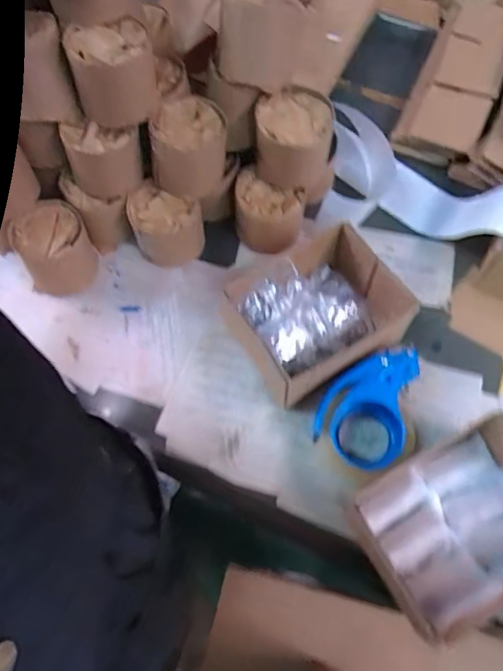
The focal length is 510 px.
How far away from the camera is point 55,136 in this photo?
24.31 inches

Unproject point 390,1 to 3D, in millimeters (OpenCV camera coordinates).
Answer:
(320, -765, 1175)

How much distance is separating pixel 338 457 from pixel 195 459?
16.6cm

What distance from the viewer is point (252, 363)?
648mm

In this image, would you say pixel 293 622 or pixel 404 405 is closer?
pixel 404 405

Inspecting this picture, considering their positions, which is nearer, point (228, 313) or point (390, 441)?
point (390, 441)

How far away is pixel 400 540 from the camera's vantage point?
0.535 meters

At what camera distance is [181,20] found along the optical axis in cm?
84.5

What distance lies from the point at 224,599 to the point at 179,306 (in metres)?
0.436

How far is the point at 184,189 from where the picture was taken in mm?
662

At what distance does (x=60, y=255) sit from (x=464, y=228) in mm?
514

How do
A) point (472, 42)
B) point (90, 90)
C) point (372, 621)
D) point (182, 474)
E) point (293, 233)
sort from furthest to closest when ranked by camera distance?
point (182, 474) → point (472, 42) → point (372, 621) → point (293, 233) → point (90, 90)

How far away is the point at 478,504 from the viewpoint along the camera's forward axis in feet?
1.791

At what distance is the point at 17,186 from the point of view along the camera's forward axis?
0.642 m

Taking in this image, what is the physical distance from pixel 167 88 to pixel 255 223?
0.662 ft

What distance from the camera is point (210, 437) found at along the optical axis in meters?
0.612

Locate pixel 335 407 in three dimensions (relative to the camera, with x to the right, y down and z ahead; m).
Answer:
(0.095, 0.082, 0.584)

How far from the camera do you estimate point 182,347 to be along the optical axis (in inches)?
26.13

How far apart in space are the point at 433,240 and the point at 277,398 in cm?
31.3

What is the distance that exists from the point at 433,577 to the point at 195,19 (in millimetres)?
856

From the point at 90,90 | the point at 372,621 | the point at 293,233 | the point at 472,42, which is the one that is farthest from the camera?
the point at 472,42

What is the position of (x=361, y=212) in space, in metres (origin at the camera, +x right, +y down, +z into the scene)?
(0.143, -0.161, 0.668)

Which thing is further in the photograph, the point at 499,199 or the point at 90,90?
the point at 499,199
